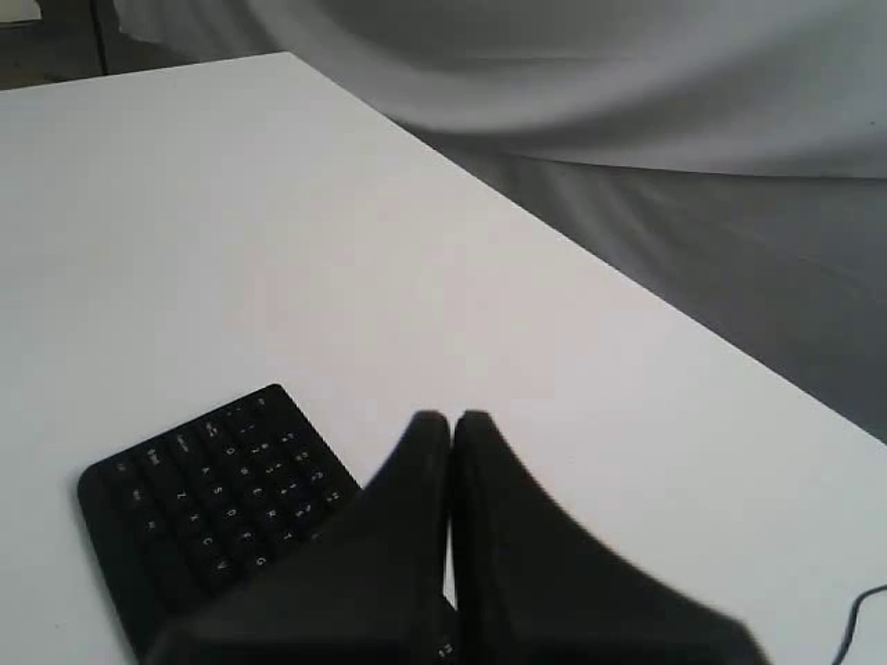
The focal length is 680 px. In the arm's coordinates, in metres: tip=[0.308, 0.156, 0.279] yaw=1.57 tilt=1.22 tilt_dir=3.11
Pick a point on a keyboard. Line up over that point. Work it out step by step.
Keyboard: at (198, 506)
Going straight down, the gripper lands: below the picture
Gap right in the picture ≈ -0.120 m
Gap up in the picture ≈ 0.170 m
Picture right, in the arm's axes = (cos(yaw), sin(yaw)) = (cos(1.57), sin(1.57)) = (0.001, 1.000)
Picture up, in the arm's axes = (-sin(yaw), cos(yaw)) = (-1.000, 0.001)
Move = gap right × picture right + gap up × picture up = -0.120 × (0.001, 1.000) + 0.170 × (-1.000, 0.001) = (-0.170, -0.120) m
Goal = tip + move = (0.308, 0.156) + (-0.170, -0.120) = (0.138, 0.036) m
Distance to move = √((-0.170)² + (-0.120)²) = 0.208 m
Already lined up (within 0.02 m)? 0.208 ≥ 0.02, so no
